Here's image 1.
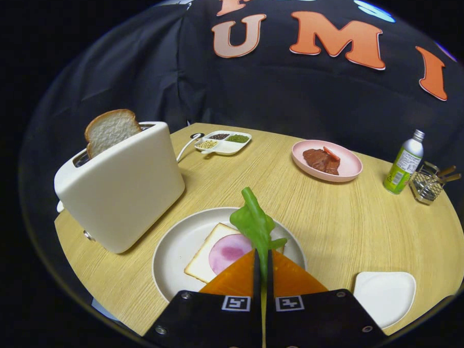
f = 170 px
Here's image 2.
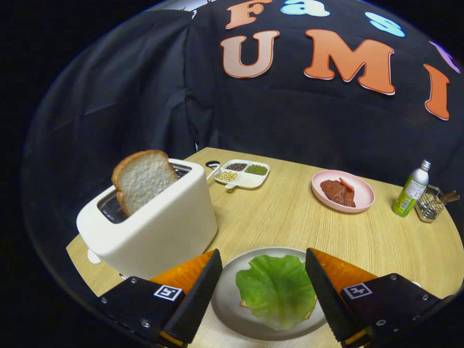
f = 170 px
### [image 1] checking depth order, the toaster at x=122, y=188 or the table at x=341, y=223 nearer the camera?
toaster

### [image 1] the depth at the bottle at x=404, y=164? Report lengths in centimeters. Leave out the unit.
23.7

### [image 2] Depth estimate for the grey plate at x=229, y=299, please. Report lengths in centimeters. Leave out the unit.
18.2

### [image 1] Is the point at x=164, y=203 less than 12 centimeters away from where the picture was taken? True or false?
False.

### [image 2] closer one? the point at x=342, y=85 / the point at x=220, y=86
point at x=342, y=85

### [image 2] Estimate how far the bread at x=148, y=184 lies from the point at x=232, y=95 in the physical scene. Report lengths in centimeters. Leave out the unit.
79.7

